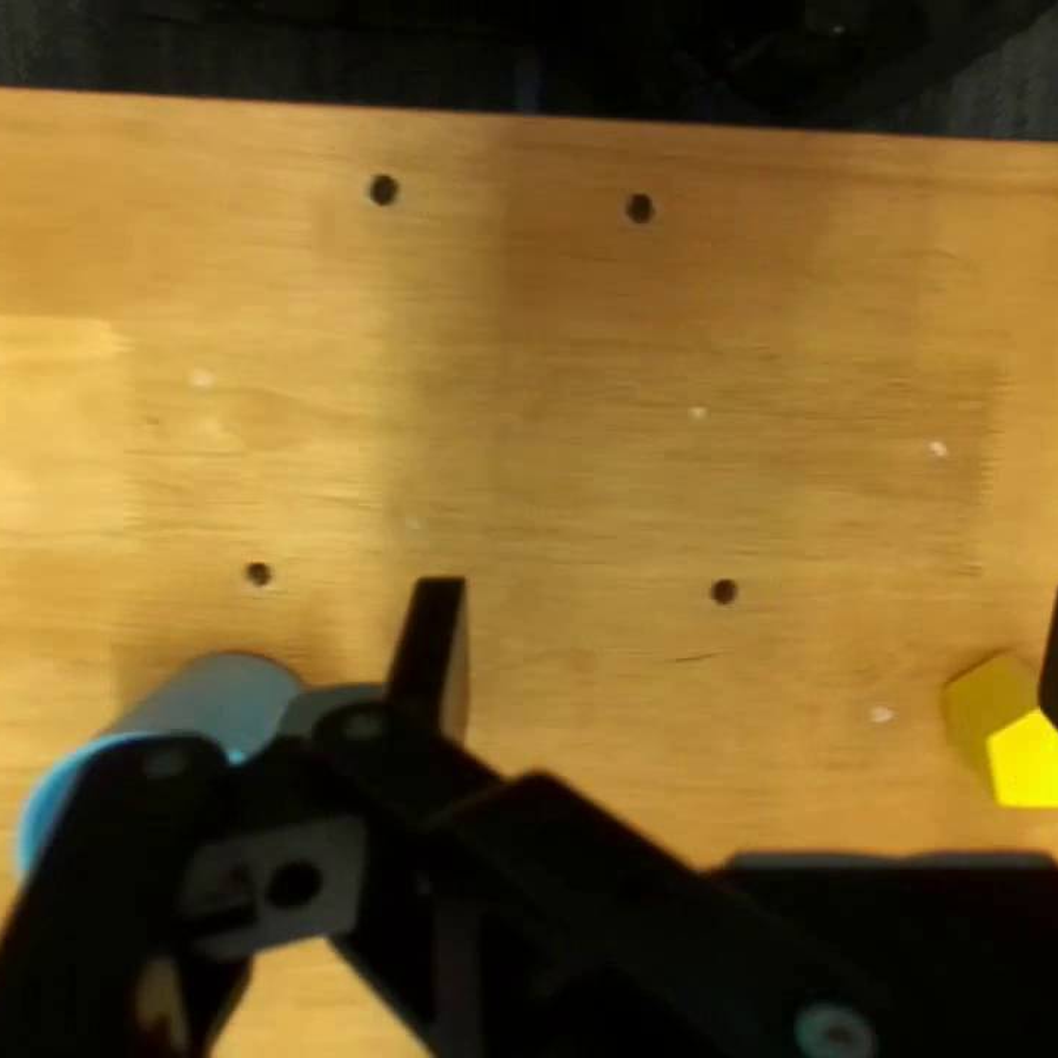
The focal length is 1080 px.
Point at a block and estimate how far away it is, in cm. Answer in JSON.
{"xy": [1011, 747], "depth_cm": 37.2}
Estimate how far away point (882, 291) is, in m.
0.365
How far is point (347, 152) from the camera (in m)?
0.348
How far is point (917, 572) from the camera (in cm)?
39.0
